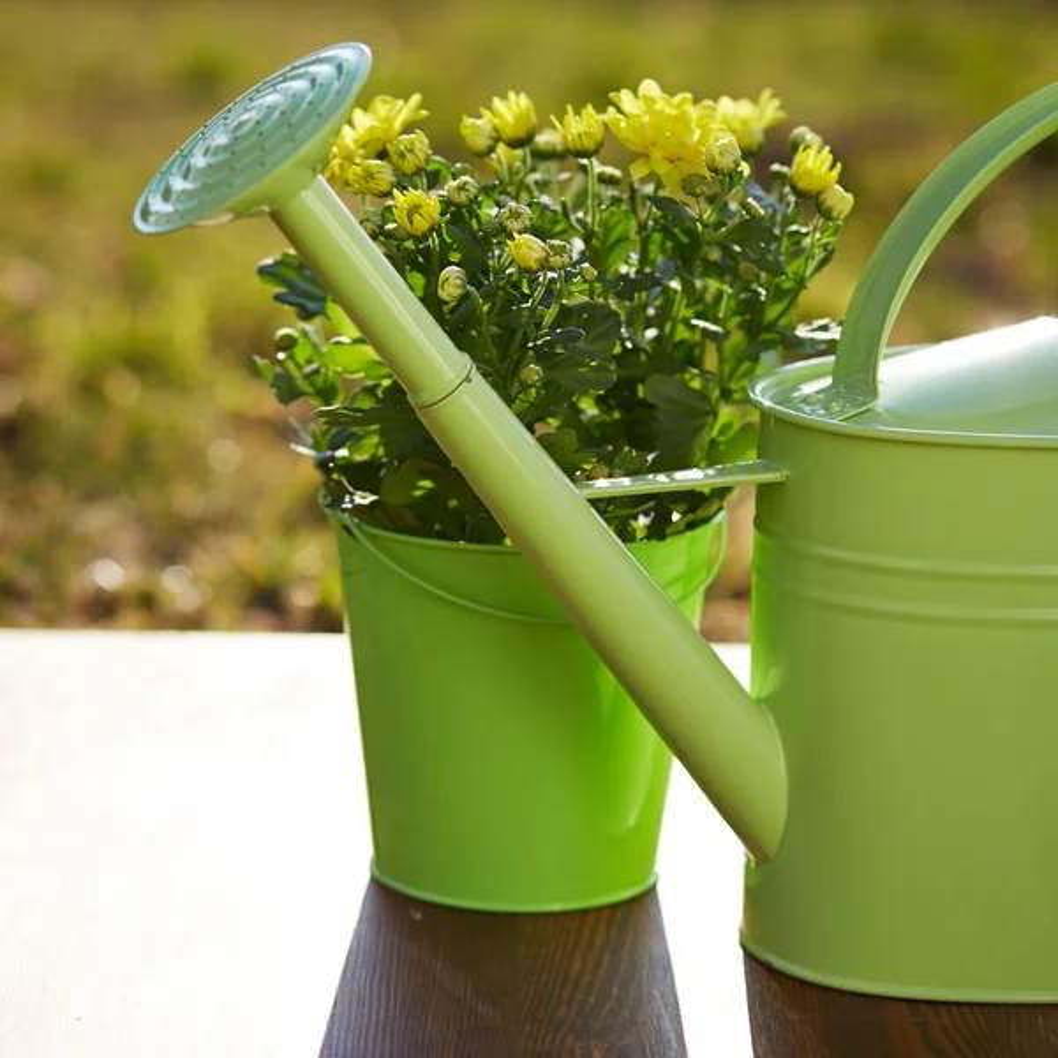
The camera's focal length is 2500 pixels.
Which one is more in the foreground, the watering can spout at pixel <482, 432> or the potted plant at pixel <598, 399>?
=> Looks like the watering can spout.
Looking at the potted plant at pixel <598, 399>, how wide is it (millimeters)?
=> The potted plant at pixel <598, 399>: about 177 mm.
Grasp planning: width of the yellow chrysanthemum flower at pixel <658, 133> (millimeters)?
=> About 41 mm.
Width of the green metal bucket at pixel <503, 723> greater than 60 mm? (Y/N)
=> Y.
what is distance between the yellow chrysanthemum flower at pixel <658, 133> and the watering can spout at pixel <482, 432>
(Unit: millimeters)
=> Somewhere around 162 mm.
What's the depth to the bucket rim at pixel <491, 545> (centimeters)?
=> Somewhere near 95.8 cm.
